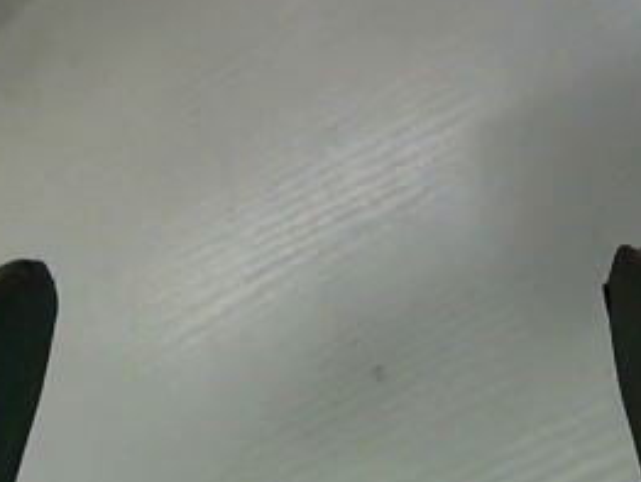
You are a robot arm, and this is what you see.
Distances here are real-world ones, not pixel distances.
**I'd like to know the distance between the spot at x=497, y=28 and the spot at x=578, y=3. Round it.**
2cm

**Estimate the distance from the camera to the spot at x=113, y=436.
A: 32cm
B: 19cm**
A

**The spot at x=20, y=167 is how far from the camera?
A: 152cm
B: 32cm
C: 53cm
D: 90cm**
B

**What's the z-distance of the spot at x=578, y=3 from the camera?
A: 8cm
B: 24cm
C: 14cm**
B

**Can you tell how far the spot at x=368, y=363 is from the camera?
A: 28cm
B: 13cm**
A

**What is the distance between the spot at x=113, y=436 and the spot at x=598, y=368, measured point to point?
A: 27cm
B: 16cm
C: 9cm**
B

